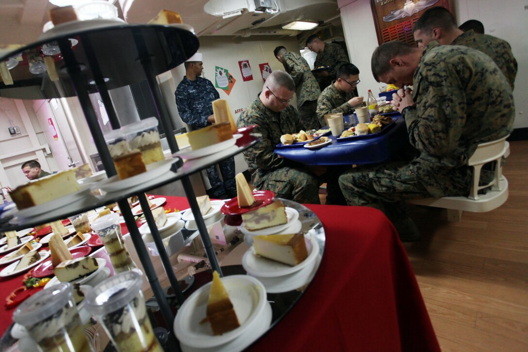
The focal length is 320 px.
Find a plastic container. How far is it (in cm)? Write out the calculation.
Location: (113, 242)
Edges: (102, 216), (126, 270)
Span in pixels = sqrt((126 - 102)**2 + (270 - 216)**2) = 59 px
Physical span ~ 13.4 cm
Depth = focal length * physical span / span in pixels = 320 * 13.4 / 59 = 72.7 cm
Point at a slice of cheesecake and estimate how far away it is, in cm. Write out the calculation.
Location: (220, 308)
Edges: (214, 272), (224, 332)
Span in pixels = sqrt((224 - 214)**2 + (332 - 272)**2) = 61 px
Physical span ~ 8.8 cm
Depth = focal length * physical span / span in pixels = 320 * 8.8 / 61 = 46.2 cm
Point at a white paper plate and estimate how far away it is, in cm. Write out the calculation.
Location: (242, 306)
Edges: (175, 335), (264, 290)
Span in pixels = sqrt((264 - 175)**2 + (335 - 290)**2) = 100 px
Physical span ~ 15.6 cm
Depth = focal length * physical span / span in pixels = 320 * 15.6 / 100 = 49.9 cm
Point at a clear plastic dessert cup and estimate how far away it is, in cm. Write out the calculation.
Location: (123, 312)
Edges: (106, 280), (142, 350)
Span in pixels = sqrt((142 - 106)**2 + (350 - 280)**2) = 79 px
Physical span ~ 10.9 cm
Depth = focal length * physical span / span in pixels = 320 * 10.9 / 79 = 44.2 cm
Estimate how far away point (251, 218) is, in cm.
72.9
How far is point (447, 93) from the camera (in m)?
1.05
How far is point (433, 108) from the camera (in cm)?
107.8
